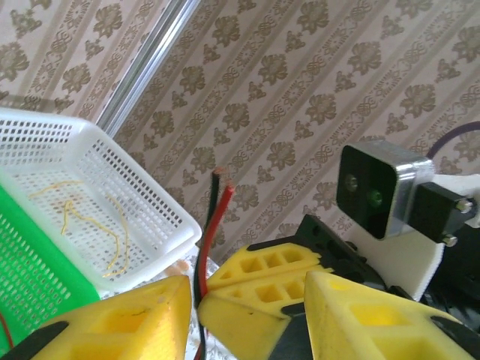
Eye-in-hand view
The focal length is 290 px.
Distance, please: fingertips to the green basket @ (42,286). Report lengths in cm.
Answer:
roughly 33.0 cm
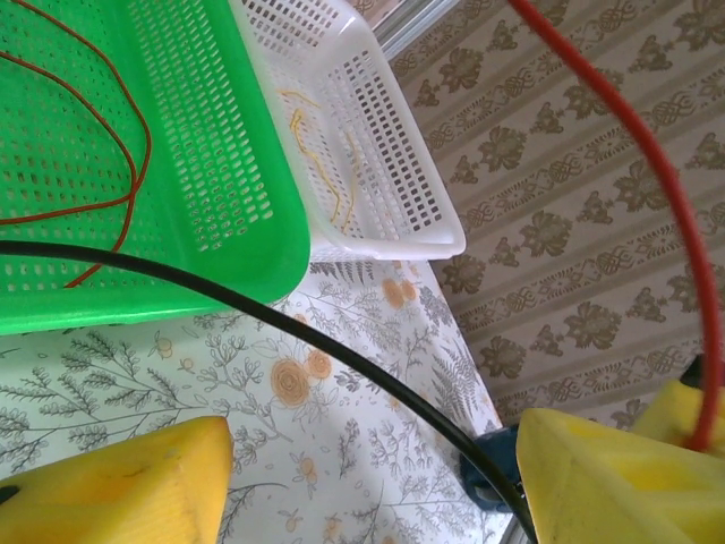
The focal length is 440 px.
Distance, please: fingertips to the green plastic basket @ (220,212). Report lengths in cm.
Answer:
roughly 26.2 cm
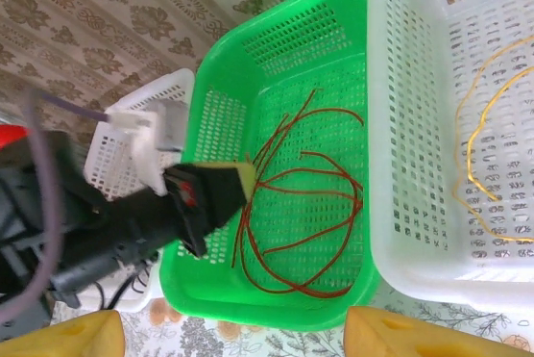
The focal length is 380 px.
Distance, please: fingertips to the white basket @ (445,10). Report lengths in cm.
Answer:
roughly 44.2 cm
